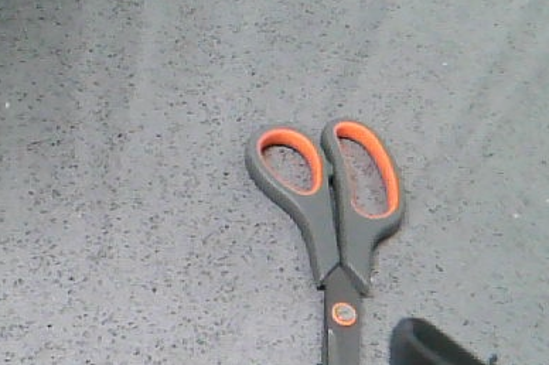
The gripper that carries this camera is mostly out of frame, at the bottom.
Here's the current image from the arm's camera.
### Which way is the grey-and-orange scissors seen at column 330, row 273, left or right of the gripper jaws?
right

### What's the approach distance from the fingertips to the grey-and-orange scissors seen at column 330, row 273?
17.2 cm

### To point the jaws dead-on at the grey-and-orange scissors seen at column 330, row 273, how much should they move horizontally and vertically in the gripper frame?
right: 6.8 cm and down: 7.8 cm

